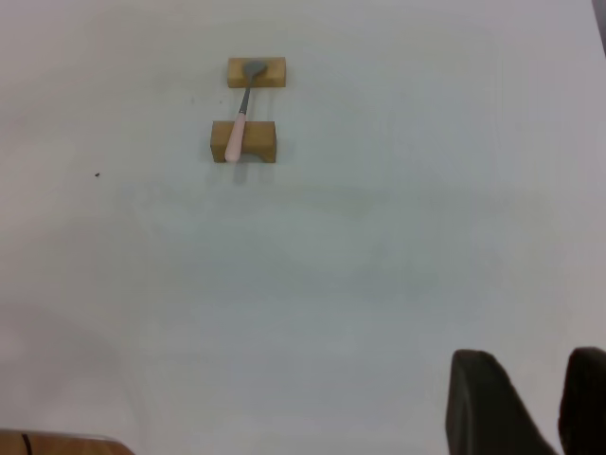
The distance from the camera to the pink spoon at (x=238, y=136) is 54 centimeters.
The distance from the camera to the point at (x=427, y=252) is 52 centimeters.
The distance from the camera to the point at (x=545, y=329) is 48 centimeters.
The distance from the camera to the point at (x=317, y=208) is 54 centimeters.
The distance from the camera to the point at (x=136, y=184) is 56 centimeters.
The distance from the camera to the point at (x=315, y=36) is 65 centimeters.
